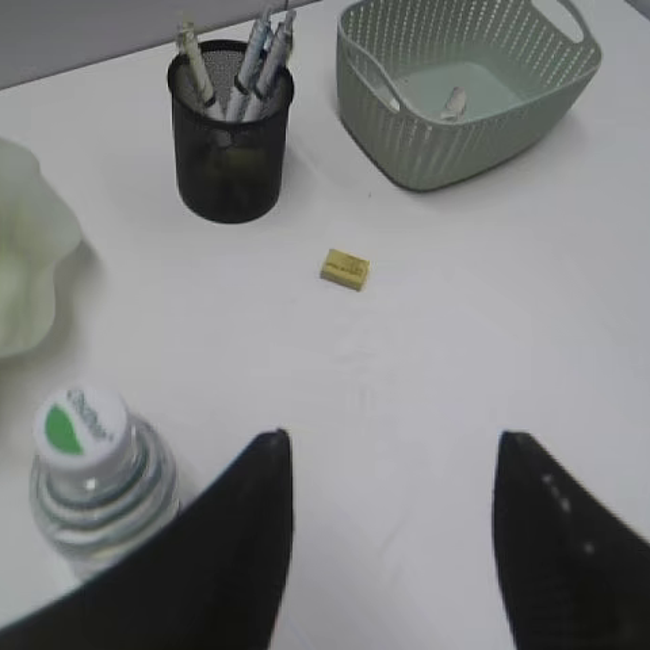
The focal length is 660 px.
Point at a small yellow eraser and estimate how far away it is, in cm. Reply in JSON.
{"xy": [343, 270], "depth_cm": 48.7}
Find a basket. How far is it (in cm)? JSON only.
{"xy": [402, 50], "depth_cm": 60.7}
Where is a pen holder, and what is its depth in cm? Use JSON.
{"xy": [229, 161], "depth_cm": 45.3}
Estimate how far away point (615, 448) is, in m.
0.467
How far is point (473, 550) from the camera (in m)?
0.410
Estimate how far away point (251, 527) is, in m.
0.090
